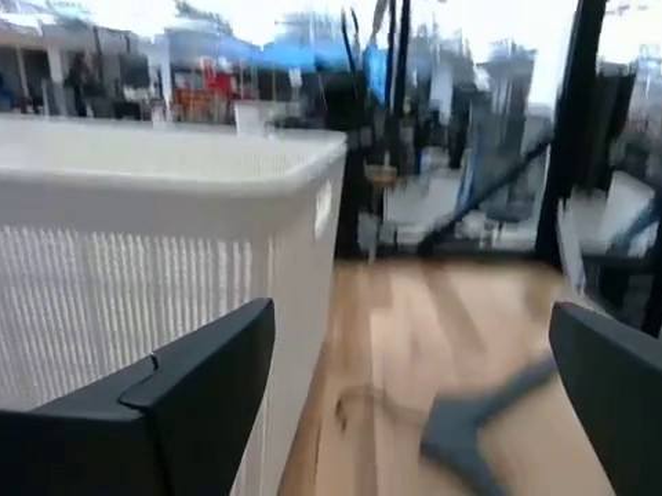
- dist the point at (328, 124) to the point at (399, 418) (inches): 15.5
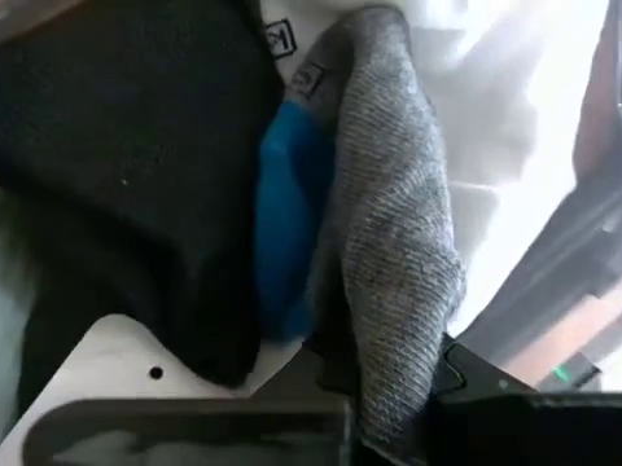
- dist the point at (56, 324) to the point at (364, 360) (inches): 3.7
